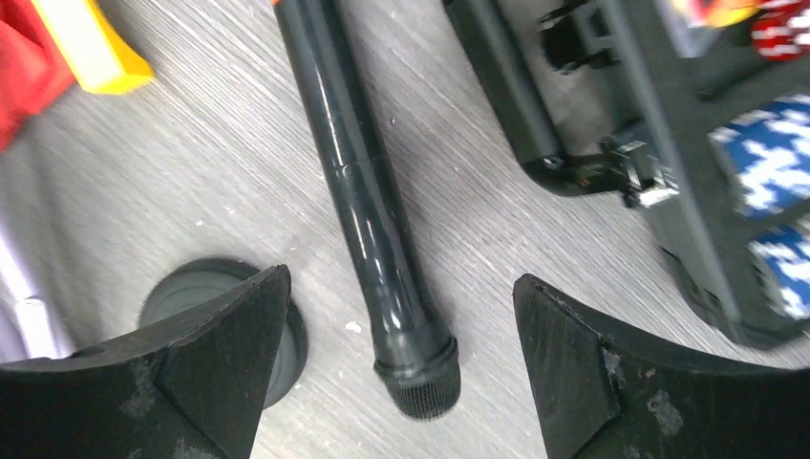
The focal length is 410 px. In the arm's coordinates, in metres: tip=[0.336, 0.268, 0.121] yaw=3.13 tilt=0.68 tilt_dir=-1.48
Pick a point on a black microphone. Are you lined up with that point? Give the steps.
Black microphone: at (415, 341)
Spot straight below the gripper: (412, 235)
Gap right in the image ≈ 0.002 m
Gap up in the image ≈ -0.056 m
Image right, in the arm's axes = (cos(yaw), sin(yaw)) = (cos(3.13), sin(3.13)) = (-1.000, 0.012)
Image up, in the arm's axes = (-sin(yaw), cos(yaw)) = (-0.012, -1.000)
Move = gap right × image right + gap up × image up = 0.002 × (-1.000, 0.012) + (-0.056) × (-0.012, -1.000) = (-0.001, 0.056) m
Target = tip + move = (0.336, 0.268) + (-0.001, 0.056) = (0.335, 0.324) m
Length of the move = √((-0.001)² + 0.056²) = 0.056 m
Lined up (within 0.02 m)? 0.056 ≥ 0.02, so no
